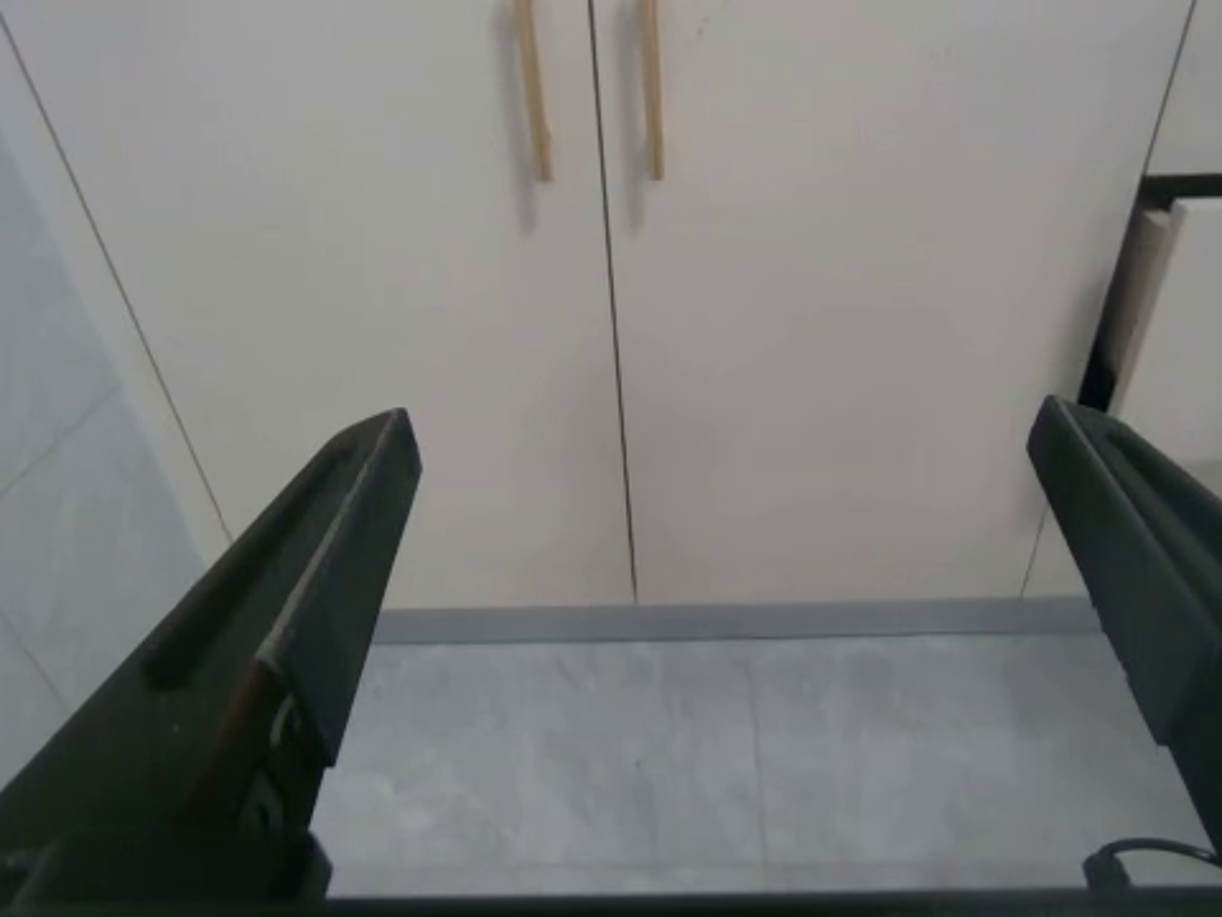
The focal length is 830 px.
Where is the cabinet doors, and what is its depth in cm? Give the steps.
Position in the image: (594, 281)
Endpoints: (131, 315), (606, 280)
Span in pixels = √((606 − 131)² + (315 − 280)²) = 476 px
Real span ≈ 39.3 cm
Distance = focal length × real span ÷ span in pixels = 830 × 39.3 ÷ 476 = 68.5 cm
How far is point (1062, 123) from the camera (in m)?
0.62
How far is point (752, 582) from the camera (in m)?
0.90
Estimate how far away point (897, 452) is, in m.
0.80
